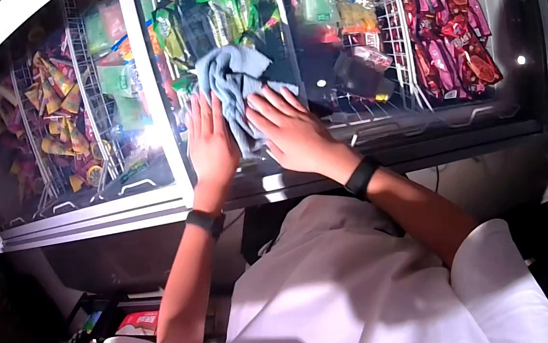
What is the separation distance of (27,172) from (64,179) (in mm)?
232

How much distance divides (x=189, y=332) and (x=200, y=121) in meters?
0.346

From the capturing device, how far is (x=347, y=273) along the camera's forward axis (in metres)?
0.327

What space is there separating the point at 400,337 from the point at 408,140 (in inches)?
17.67

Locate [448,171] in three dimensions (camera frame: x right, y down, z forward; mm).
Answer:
(896, -7, 1341)

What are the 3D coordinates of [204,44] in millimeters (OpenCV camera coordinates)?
(-160, -295, 634)

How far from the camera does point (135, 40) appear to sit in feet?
1.531

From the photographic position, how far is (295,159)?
477 millimetres

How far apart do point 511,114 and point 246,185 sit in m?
0.658

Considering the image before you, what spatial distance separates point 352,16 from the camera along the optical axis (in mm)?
677

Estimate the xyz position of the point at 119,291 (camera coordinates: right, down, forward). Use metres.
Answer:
(-1.149, 0.878, 1.866)

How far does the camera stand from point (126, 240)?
2011mm

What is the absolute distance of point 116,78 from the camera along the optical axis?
66.0cm

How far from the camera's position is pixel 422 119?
56.9 centimetres

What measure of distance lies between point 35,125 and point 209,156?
743 mm

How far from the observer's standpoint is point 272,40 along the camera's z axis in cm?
63.7

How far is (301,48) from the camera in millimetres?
697
